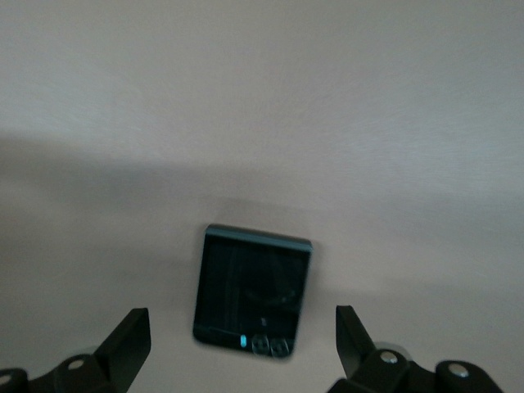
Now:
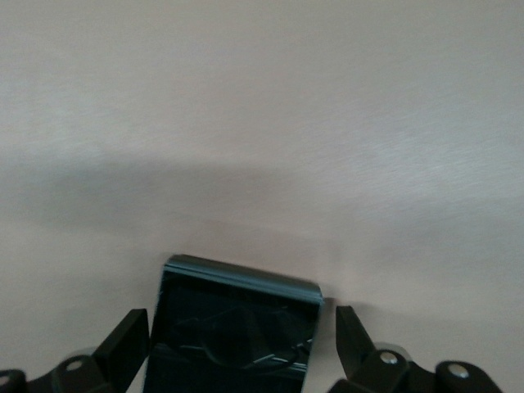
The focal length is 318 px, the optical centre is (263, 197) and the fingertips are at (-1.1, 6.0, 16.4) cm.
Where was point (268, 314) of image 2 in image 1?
[275, 260]
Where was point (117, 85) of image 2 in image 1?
[170, 108]
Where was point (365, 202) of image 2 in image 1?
[345, 184]
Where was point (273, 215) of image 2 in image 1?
[279, 195]
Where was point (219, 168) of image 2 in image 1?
[241, 164]
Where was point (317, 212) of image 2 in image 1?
[310, 192]
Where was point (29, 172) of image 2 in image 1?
[112, 170]
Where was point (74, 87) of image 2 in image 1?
[141, 110]
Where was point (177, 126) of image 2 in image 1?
[212, 135]
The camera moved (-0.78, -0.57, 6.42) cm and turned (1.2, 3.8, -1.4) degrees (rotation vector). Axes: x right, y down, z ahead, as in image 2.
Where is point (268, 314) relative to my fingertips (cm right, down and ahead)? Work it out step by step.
Match in image 1: (275, 260)
Lens distortion: small
With the camera's turn undone = (275, 260) rotated by (-1.2, -3.8, 1.4) degrees = (252, 267)
Parallax in y = 267 − 314 = -47 px
Pixels from centre = 267 − 197 = 70 px
Depth = (focal length × move down − pixels from centre × move ahead) / parallax = (318 × (-0.57) − 70 × 6.42) / (-47) = (-181.26 − 449.4) / (-47) = -630.66 / (-47) = 13.4 cm
Right of the camera = (x − centre x) × depth / focal length = (268 − 263) × 13.4 / 318 = 0.2 cm
Down from the camera = (y − centre y) × depth / focal length = (314 − 197) × 13.4 / 318 = 4.9 cm
Offset = (right, down, depth) − fingertips = (0.2, 4.9, 13.4) − (-1.1, 6.0, 16.4) = (1.3, -1.1, -3.0) cm
Would the fingertips close on that exact spot? maybe
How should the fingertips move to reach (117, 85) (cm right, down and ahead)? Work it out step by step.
Match in image 1: (170, 108)
Lens distortion: small
With the camera's turn undone = (170, 108) rotated by (-1.2, -3.8, 1.4) degrees = (149, 111)
Parallax in x = 149 − 117 = 32 px
Pixels from centre = 149 − 263 = -114 px
Depth = (focal length × move right − pixels from centre × move ahead) / parallax = (318 × (-0.78) − (-114) × 6.42) / 32 = (-248.04 − (-731.88)) / 32 = 483.84 / 32 = 15.1 cm
Right of the camera = (x − centre x) × depth / focal length = (117 − 263) × 15.1 / 318 = -6.9 cm
Down from the camera = (y − centre y) × depth / focal length = (85 − 197) × 15.1 / 318 = -5.3 cm
Offset = (right, down, depth) − fingertips = (-6.9, -5.3, 15.1) − (-1.1, 6.0, 16.4) = (-5.8, -11.3, -1.3) cm
Would the fingertips close on that exact spot? no
